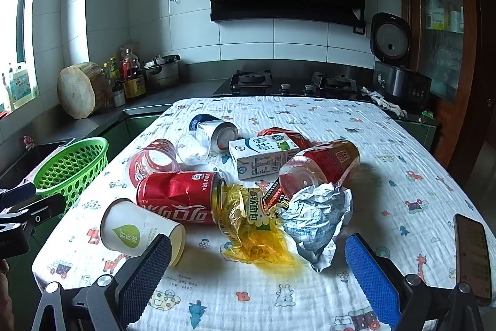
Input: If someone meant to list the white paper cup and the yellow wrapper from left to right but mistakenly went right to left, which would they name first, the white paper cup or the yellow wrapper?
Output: The yellow wrapper.
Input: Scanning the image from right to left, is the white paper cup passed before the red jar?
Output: No.
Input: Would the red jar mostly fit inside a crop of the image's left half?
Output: No.
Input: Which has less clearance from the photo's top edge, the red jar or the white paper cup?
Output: The red jar.
